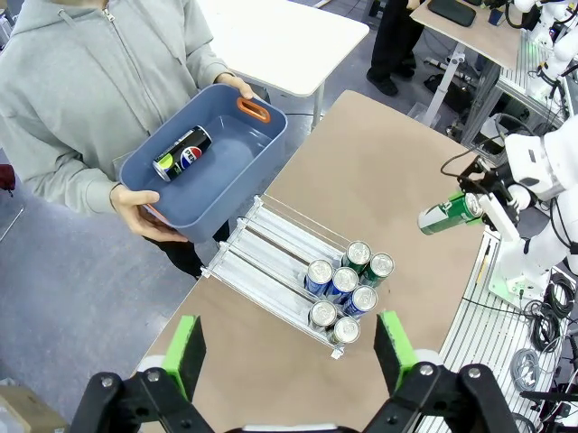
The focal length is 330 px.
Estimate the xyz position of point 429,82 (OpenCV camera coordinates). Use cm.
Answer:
(112.5, -109.9, 230.5)

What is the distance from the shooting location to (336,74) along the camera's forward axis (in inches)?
92.78

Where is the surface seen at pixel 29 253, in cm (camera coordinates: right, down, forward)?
(-175.3, 23.9, 167.4)

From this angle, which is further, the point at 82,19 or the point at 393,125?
the point at 393,125

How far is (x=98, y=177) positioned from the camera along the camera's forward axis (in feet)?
1.726

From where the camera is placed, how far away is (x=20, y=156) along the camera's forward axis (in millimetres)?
436

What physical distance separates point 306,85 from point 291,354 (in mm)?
856

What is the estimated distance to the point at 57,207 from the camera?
1.829m

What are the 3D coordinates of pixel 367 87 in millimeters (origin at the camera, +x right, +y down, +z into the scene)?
(586, -995, 2296)

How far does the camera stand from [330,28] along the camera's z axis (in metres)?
1.230

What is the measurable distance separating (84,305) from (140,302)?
37.6cm

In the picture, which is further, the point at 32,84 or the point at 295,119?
the point at 295,119

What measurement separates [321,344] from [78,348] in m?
1.537

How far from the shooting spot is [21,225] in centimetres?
175.9

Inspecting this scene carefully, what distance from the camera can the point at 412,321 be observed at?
2.383 feet

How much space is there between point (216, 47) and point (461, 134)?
168.2cm

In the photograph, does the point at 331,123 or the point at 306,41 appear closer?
the point at 331,123

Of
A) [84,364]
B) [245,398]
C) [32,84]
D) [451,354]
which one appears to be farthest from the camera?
[84,364]

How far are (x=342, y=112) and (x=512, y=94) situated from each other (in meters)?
1.133

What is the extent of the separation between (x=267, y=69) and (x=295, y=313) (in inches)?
33.37

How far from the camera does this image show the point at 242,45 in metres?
1.166

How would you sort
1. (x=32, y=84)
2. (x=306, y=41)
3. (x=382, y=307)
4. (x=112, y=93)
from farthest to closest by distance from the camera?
(x=306, y=41), (x=382, y=307), (x=112, y=93), (x=32, y=84)

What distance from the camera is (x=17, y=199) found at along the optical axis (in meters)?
1.847
